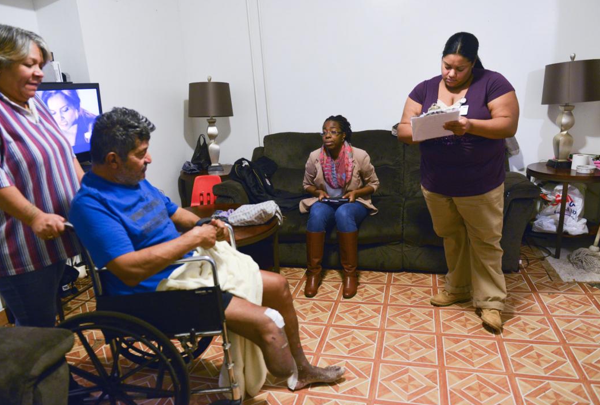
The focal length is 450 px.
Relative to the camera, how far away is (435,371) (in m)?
1.98

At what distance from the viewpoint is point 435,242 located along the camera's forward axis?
2.85 metres

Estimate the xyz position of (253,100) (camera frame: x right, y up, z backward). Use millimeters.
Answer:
(-413, 898, -3955)

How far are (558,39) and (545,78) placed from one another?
38cm

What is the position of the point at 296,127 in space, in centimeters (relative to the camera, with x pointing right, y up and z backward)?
(-3, 65, -393)

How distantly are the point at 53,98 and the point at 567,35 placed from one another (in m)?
3.44

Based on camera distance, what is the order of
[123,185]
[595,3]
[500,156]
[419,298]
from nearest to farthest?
[123,185]
[500,156]
[419,298]
[595,3]

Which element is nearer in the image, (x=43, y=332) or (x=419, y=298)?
(x=43, y=332)

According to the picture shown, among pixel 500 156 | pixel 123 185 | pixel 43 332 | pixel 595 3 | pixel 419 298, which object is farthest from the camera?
pixel 595 3

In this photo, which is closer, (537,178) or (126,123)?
(126,123)

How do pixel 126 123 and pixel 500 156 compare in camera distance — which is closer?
pixel 126 123

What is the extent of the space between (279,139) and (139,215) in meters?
2.26

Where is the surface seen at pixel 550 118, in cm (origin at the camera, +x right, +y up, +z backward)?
(188, 63, -340)

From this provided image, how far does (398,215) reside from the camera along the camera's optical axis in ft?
9.70

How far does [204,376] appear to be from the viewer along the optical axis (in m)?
2.02

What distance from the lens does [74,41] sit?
2917 millimetres

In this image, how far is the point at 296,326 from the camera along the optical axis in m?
1.82

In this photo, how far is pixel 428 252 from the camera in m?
2.93

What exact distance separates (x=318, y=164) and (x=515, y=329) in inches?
59.6

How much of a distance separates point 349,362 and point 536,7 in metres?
2.85

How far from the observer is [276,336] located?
1.55 metres

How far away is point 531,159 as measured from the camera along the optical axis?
3528 mm

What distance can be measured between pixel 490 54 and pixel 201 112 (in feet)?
7.47
